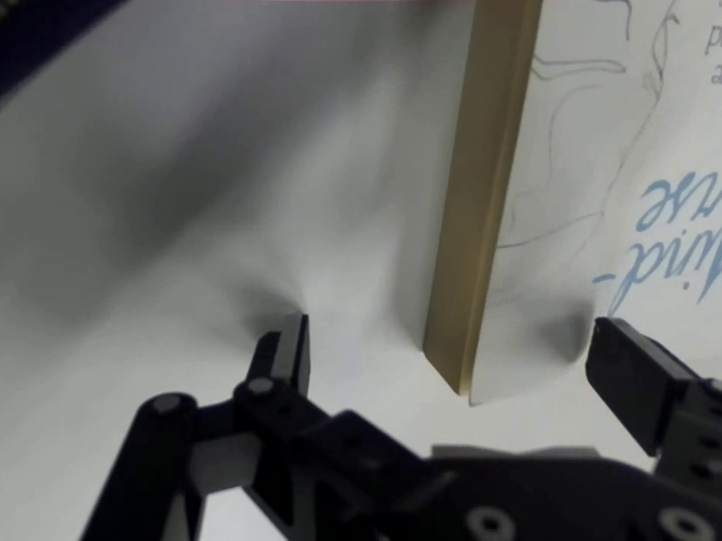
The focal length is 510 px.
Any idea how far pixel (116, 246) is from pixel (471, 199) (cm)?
9.4 cm or so.
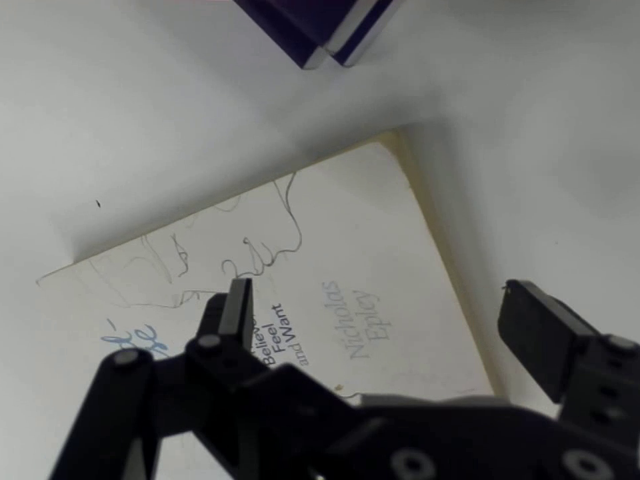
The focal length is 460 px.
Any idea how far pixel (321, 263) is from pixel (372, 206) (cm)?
3.9 cm or so.
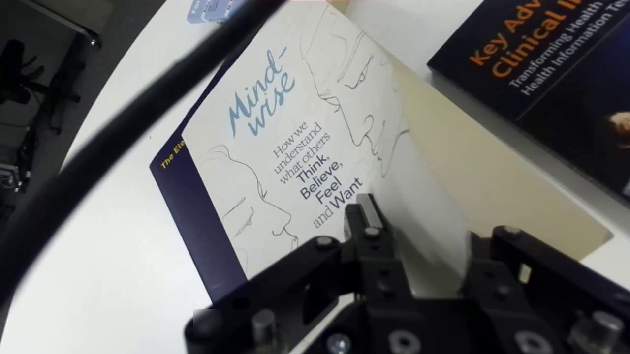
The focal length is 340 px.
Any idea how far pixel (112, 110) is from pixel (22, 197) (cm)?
329.5 cm or so.
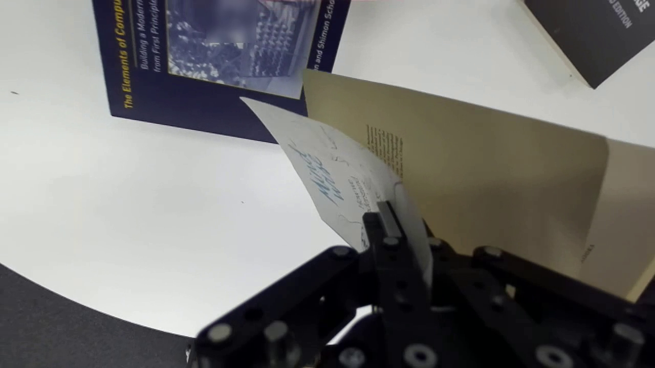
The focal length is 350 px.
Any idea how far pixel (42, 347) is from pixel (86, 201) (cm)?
288.6 cm or so.
